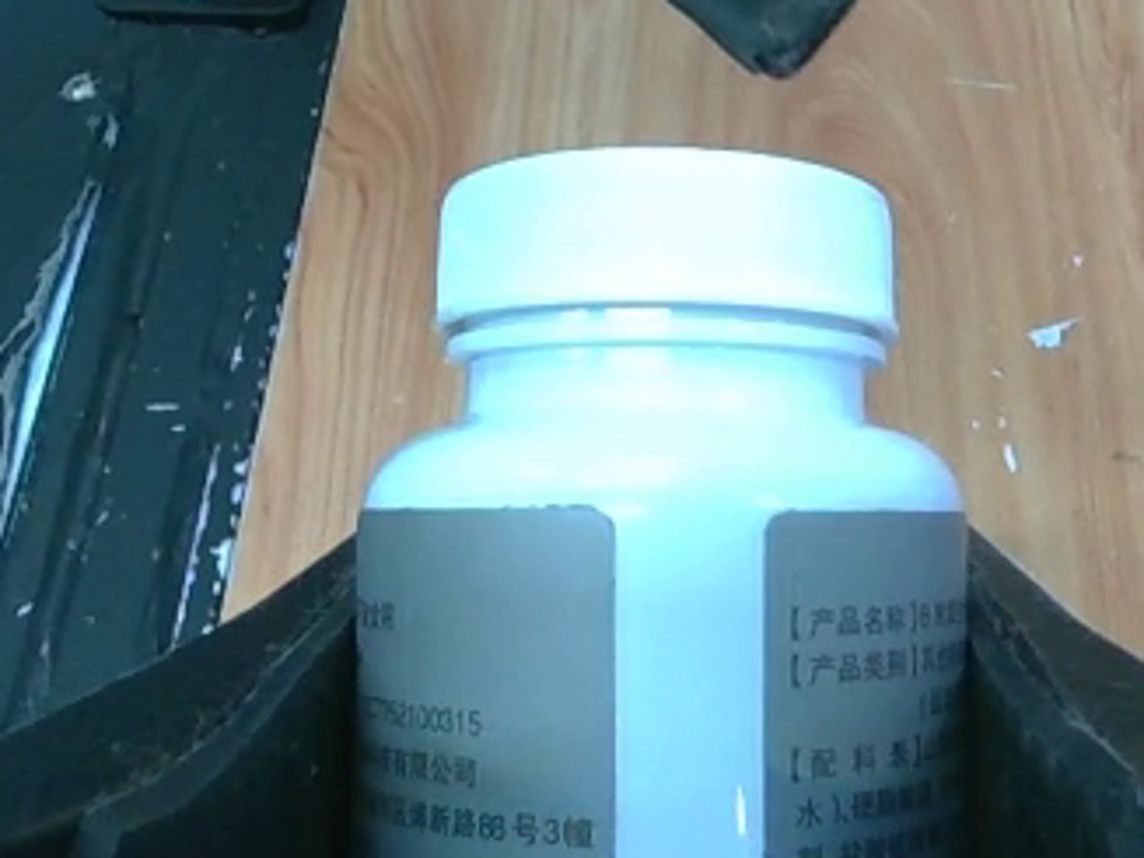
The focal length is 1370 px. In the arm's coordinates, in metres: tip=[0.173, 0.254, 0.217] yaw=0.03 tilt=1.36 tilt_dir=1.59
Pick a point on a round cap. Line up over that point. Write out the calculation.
Round cap: at (610, 225)
Spot straight below the gripper: (676, 545)
Gap right in the picture ≈ -0.006 m
Gap up in the picture ≈ 0.002 m
Picture right, in the arm's axes = (cos(yaw), sin(yaw)) = (cos(0.03), sin(0.03)) = (1.000, 0.030)
Picture up, in the arm's axes = (-sin(yaw), cos(yaw)) = (-0.030, 1.000)
Move = gap right × picture right + gap up × picture up = -0.006 × (1.000, 0.030) + 0.002 × (-0.030, 1.000) = (-0.006, 0.002) m
Target = tip + move = (0.173, 0.254) + (-0.006, 0.002) = (0.167, 0.256) m
Distance to move = √((-0.006)² + 0.002²) = 0.006 m
Lined up before the move (within 0.02 m)? 0.006 < 0.02, so yes
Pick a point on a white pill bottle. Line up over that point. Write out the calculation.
White pill bottle: at (662, 775)
Spot straight below the gripper: (676, 545)
Gap right in the picture ≈ -0.001 m
Gap up in the picture ≈ -0.035 m
Picture right, in the arm's axes = (cos(yaw), sin(yaw)) = (cos(0.03), sin(0.03)) = (1.000, 0.030)
Picture up, in the arm's axes = (-sin(yaw), cos(yaw)) = (-0.030, 1.000)
Move = gap right × picture right + gap up × picture up = -0.001 × (1.000, 0.030) + (-0.035) × (-0.030, 1.000) = (0.000, -0.035) m
Target = tip + move = (0.173, 0.254) + (0.000, -0.035) = (0.173, 0.219) m
Distance to move = √(0.000² + (-0.035)²) = 0.035 m
Lined up before the move (within 0.02 m)? 0.035 ≥ 0.02, so no
